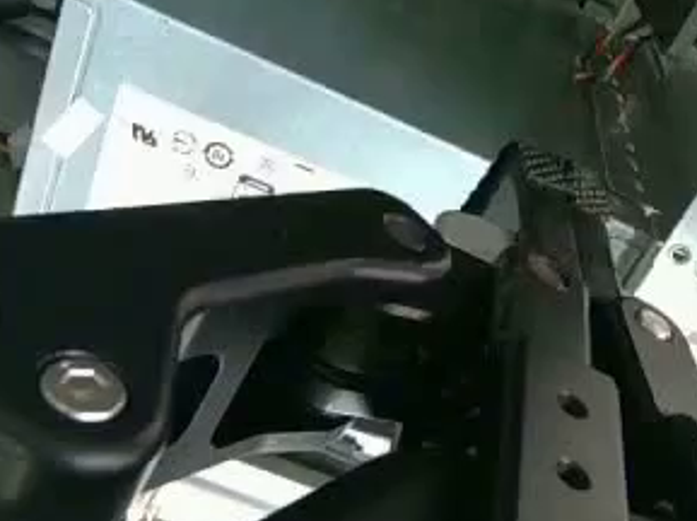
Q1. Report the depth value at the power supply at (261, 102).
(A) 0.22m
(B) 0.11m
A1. (A)

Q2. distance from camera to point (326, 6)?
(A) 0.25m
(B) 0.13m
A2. (A)

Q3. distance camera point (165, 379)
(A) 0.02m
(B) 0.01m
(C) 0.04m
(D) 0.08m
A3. (D)

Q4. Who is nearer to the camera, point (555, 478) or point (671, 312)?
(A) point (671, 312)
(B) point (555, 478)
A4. (B)

